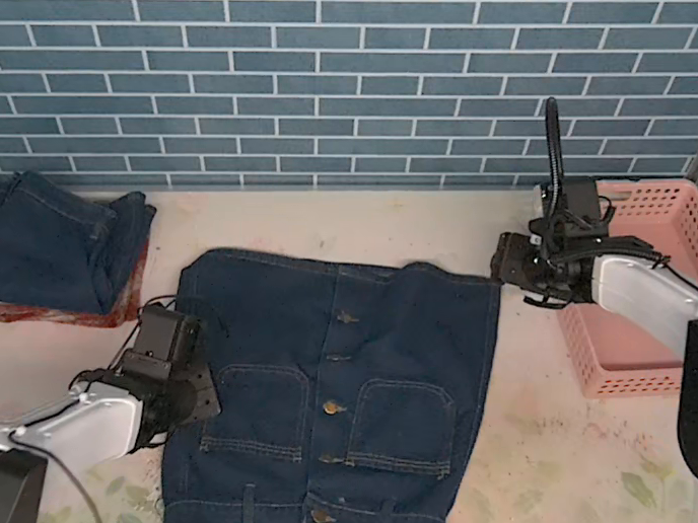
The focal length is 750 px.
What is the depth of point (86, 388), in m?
0.635
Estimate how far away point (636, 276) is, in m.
0.696
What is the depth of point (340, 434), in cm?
95.0
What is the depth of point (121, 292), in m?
1.077
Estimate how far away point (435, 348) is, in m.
1.029
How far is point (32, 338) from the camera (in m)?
1.049
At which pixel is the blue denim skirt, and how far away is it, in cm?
(36, 243), 106.0 cm
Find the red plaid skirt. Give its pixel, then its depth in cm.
(110, 318), 105.1 cm
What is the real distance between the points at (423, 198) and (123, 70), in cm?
50.9
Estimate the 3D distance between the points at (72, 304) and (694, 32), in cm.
95.6
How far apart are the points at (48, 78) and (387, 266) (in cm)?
57.9
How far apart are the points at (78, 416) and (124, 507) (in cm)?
35.3
